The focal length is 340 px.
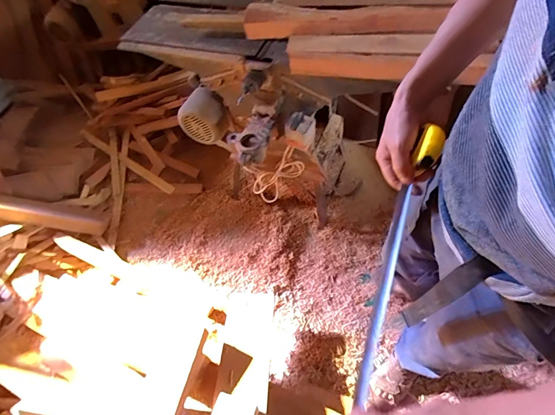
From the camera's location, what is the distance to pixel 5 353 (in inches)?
47.89

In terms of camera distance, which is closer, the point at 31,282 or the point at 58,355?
the point at 58,355

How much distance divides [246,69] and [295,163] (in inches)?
14.40

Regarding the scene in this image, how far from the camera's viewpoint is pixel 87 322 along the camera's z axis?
1.298 meters

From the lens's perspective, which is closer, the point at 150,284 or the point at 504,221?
the point at 504,221

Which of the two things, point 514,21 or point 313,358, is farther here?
point 313,358

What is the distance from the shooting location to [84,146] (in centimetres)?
182.0

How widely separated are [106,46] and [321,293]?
1.742 meters

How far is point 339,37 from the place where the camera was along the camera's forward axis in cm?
84.1

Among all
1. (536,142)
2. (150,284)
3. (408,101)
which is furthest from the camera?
(150,284)

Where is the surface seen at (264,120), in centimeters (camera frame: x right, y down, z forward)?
(-4.2, -27.5, 106.2)

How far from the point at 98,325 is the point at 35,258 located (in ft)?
1.461

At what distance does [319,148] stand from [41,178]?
54.26 inches

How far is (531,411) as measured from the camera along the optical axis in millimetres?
333

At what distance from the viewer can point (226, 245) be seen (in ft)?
4.770

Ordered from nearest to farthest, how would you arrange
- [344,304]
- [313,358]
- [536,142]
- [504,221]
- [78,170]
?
[536,142]
[504,221]
[313,358]
[344,304]
[78,170]

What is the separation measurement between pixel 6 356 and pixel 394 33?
1.616 m

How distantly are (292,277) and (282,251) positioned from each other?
0.375ft

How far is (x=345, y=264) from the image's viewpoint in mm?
1332

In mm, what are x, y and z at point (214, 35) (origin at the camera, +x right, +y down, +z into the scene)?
(-191, -527, 1033)

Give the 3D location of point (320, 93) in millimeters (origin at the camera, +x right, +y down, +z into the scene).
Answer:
(119, -314, 931)

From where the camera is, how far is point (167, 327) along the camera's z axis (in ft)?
4.169

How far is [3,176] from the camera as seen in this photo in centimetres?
161.1
